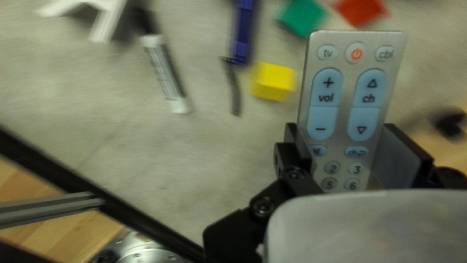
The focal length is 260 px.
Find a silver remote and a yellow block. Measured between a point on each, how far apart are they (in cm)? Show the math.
Silver remote: pixel (354, 58), depth ≈ 13.2 cm
Yellow block: pixel (273, 87), depth ≈ 29.1 cm
Difference in the image plane ≈ 2.1 cm
Depth difference = 29.1 - 13.2 = 15.9 cm
Total distance = √(difference in the image plane² + depth difference²) = √(2.1² + 15.9²) = 16.0 cm
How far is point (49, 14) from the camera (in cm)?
22.6
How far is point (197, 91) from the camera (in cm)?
32.0
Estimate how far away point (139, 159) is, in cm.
34.9
